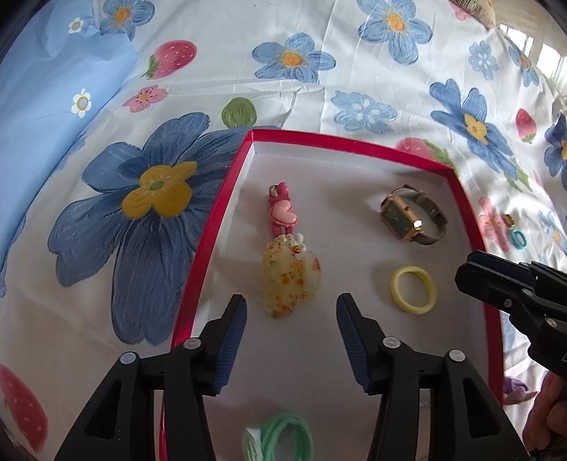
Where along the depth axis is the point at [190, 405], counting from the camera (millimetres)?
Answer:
46
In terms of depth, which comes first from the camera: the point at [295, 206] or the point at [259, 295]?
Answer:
point at [259, 295]
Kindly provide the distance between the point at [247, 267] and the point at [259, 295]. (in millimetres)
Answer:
21
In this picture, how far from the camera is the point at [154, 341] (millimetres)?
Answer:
132
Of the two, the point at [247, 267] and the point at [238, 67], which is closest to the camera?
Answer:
point at [247, 267]
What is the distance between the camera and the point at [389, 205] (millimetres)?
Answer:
168
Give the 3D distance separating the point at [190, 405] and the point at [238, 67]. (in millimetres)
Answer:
441
